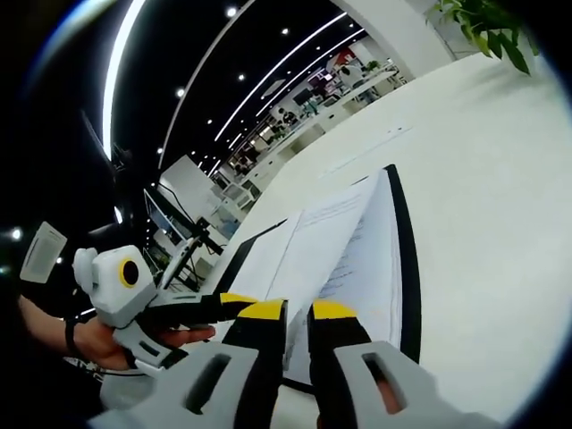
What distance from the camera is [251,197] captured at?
3.259 m

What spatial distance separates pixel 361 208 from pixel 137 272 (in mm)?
282

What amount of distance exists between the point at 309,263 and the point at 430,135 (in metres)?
0.304

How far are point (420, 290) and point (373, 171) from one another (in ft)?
0.808

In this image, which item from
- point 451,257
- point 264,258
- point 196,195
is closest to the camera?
point 451,257

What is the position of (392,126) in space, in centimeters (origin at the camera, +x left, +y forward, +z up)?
(-25.4, 39.2, 23.5)

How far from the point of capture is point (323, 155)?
0.650 meters

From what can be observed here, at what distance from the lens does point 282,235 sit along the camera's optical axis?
386mm

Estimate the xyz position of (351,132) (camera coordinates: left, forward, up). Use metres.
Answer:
(-0.213, 0.611, 0.311)

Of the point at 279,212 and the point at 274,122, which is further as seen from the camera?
the point at 274,122

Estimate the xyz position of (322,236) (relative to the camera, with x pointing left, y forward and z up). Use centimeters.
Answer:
(-4.3, 27.3, -2.6)

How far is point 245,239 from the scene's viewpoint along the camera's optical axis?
0.598 m

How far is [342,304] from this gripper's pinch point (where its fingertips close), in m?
0.057

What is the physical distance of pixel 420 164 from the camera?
224 millimetres

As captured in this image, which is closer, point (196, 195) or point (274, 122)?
point (196, 195)

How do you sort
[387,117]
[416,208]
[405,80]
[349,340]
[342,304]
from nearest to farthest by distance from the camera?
[349,340] < [342,304] < [416,208] < [387,117] < [405,80]

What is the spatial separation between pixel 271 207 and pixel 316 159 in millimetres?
247

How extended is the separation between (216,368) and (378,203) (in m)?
0.243

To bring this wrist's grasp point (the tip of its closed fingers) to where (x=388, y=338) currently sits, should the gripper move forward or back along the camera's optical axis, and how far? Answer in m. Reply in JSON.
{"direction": "back", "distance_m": 0.021}

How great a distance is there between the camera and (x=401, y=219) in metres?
0.190

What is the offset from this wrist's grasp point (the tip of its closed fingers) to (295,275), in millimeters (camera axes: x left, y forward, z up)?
(1, 123, -15)

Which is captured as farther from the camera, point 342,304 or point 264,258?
point 264,258

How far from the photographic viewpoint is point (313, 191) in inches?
17.99

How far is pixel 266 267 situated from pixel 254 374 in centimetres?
29.5

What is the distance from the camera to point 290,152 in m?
2.871

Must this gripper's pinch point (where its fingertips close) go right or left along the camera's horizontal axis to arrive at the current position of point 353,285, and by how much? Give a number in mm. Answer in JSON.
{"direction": "right", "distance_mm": 54}

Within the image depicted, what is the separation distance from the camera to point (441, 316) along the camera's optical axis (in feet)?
0.298
